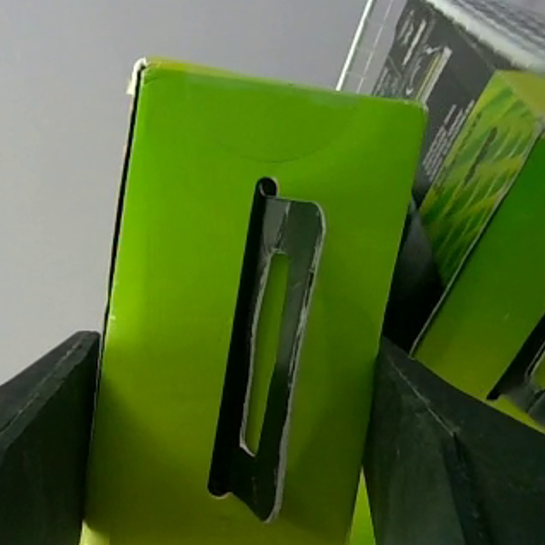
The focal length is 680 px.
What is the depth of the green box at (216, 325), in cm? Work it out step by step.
Actual size ≈ 4.9 cm
Edges: (109, 307), (375, 352)
Size in the image = sqrt((375 - 109)^2 + (352 - 307)^2) = 270 px
Depth = focal length * actual size / size in the image = 680 * 4.9 / 270 = 12.3 cm
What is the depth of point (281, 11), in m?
0.39
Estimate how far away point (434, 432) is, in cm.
8.7
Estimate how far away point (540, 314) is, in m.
0.17
